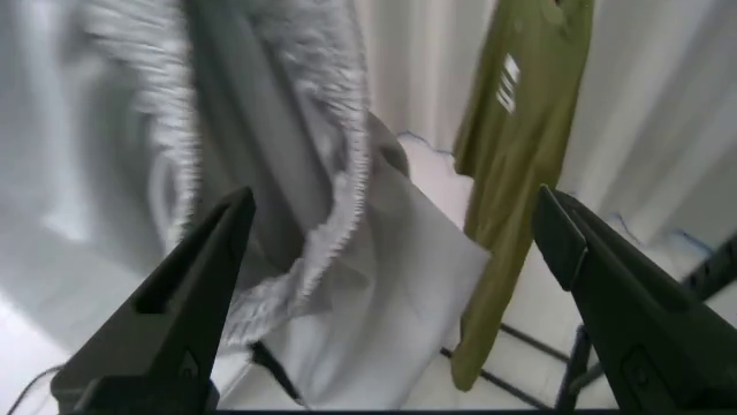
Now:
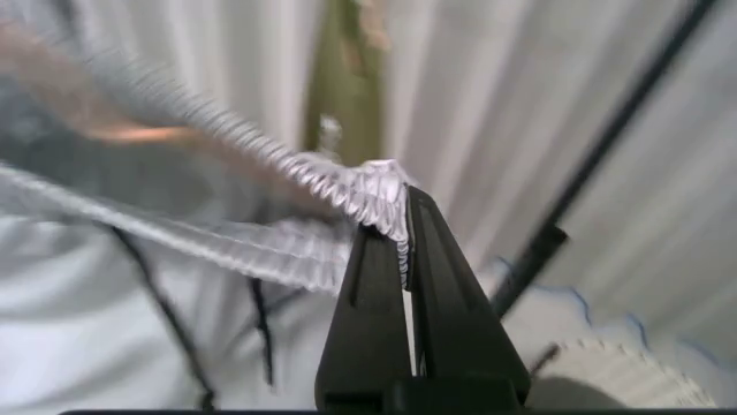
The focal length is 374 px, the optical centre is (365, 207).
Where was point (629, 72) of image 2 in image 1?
out of view
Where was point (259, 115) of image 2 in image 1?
[404, 78]
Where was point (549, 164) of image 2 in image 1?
out of view
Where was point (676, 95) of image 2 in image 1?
out of view
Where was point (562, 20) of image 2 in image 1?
out of view
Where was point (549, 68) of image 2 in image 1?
out of view
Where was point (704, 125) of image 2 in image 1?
out of view
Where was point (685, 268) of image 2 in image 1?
out of view
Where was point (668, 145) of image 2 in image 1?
out of view
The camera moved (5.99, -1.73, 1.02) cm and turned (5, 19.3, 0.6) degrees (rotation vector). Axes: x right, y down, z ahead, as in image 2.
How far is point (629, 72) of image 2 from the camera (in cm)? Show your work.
In image 1: out of view, so can't triangulate
Depth ~ 81.5 cm
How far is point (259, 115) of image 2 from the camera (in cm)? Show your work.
In image 1: (404, 78)
Lens distortion: small
Corrected for the turn = (404, 78) rotated by (-5, -19.3, -0.6) degrees = (276, 112)
Parallax in x = 276 - 259 = 17 px
Pixels from centre = 276 - 365 = -89 px
Depth = (focal length * move right - pixels from centre * move ahead) / parallax = (374 * 5.99 - (-89) * 1.02) / 17 = (2240.26 - (-90.78)) / 17 = 2331.04 / 17 = 137.1 cm
